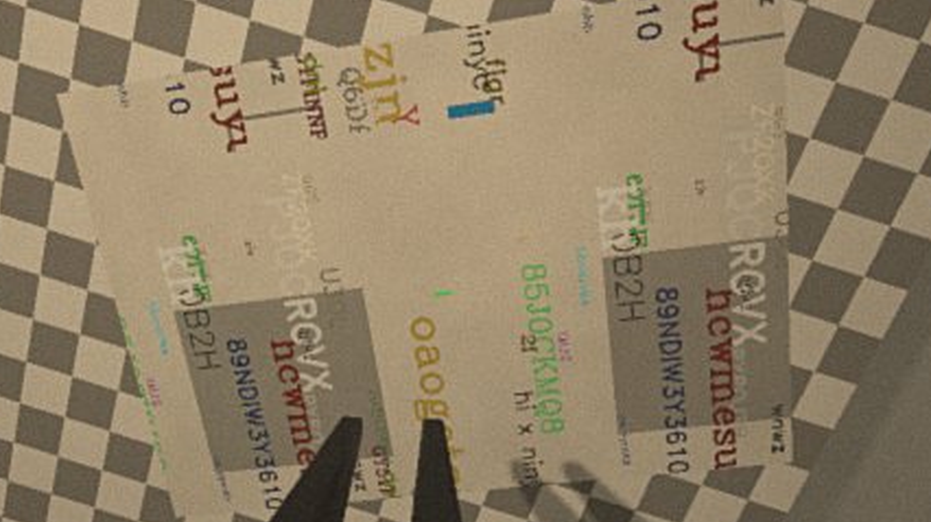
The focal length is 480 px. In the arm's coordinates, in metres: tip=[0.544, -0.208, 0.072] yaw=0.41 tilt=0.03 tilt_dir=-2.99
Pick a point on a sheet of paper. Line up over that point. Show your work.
Sheet of paper: pixel (460, 250)
Spot straight below the gripper: (419, 309)
Gap right in the picture ~ 0.017 m
Gap up in the picture ~ 0.027 m
Picture right, in the arm's axes = (cos(yaw), sin(yaw)) = (cos(0.41), sin(0.41)) = (0.917, 0.399)
Picture up, in the arm's axes = (-sin(yaw), cos(yaw)) = (-0.399, 0.917)
Move = gap right * picture right + gap up * picture up = 0.017 * (0.917, 0.399) + 0.027 * (-0.399, 0.917) = (0.005, 0.032) m
New position = tip + move = (0.544, -0.208) + (0.005, 0.032) = (0.549, -0.176) m
Distance to move = sqrt(0.005**2 + 0.032**2) = 0.032 m
Lined up before moving (within 0.02 m)? 0.032 >= 0.02, so no
